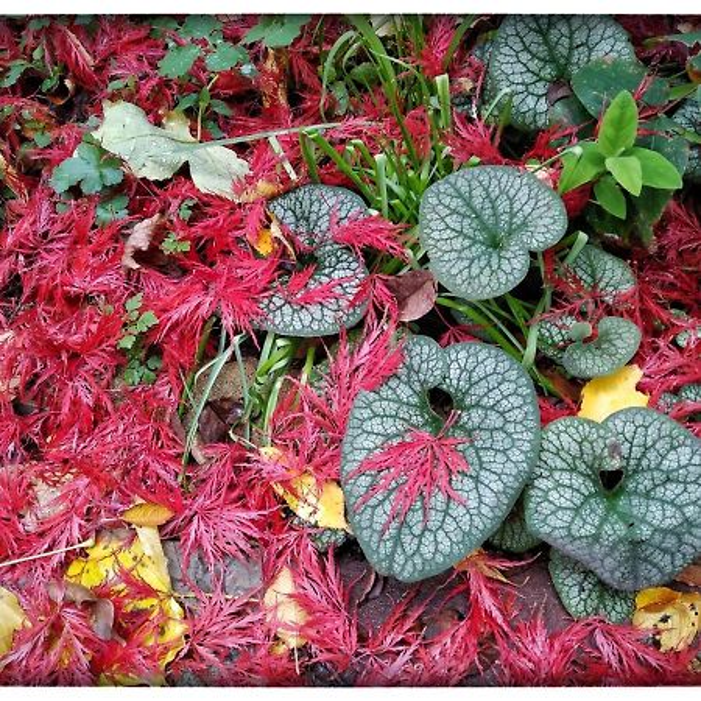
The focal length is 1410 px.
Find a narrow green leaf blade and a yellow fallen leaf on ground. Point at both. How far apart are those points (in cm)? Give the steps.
Narrow green leaf blade: at (619, 125), depth ≈ 84.0 cm
Yellow fallen leaf on ground: at (144, 570), depth ≈ 84.7 cm
Offset across the image ≈ 38.9 cm
Depth offset = 84.7 - 84.0 = 0.7 cm
Total distance = sqrt(offset across the image^2 + depth offset^2) = sqrt(38.9^2 + 0.7^2) = 38.9 cm
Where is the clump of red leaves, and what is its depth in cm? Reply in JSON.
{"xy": [415, 471], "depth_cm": 82.6}
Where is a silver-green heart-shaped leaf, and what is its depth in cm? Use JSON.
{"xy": [419, 477], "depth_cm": 82.4}
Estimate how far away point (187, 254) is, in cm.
92.8
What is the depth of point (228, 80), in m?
0.977
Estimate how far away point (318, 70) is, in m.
0.971
